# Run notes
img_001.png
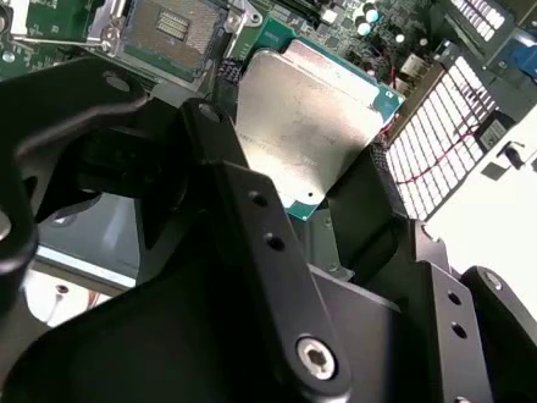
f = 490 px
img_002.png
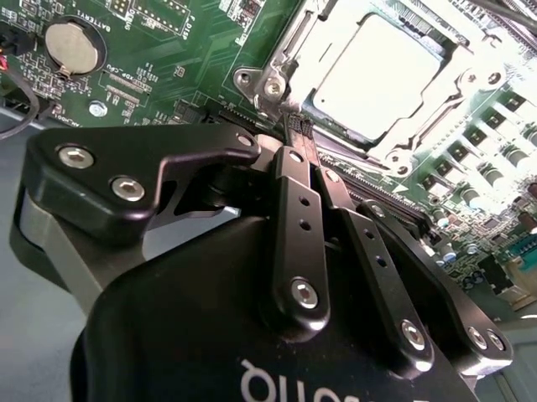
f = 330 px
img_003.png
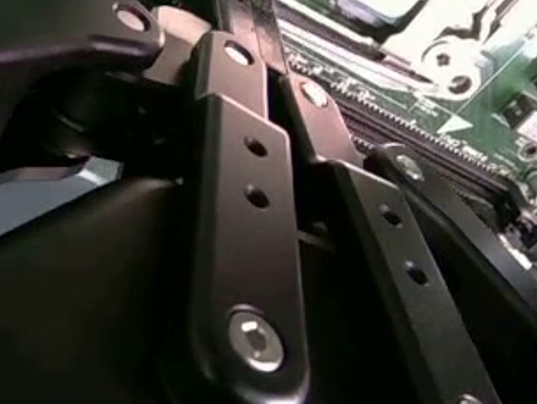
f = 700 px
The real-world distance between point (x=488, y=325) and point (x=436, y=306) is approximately 2.5 centimetres.
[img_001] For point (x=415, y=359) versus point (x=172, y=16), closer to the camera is point (x=415, y=359).
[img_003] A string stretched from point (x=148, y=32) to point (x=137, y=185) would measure 3.4 centimetres.
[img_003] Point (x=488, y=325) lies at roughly 11.4 centimetres from the camera.
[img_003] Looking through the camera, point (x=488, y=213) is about 19.6 centimetres away.
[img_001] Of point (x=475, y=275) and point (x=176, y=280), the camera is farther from point (x=475, y=275).
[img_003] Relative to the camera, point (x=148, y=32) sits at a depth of 11.4 centimetres.
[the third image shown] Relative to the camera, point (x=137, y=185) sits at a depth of 9.2 centimetres.
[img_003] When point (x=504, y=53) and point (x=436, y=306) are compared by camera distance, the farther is point (x=504, y=53).
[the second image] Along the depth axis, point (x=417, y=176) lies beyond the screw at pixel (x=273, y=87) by 3.5 centimetres.
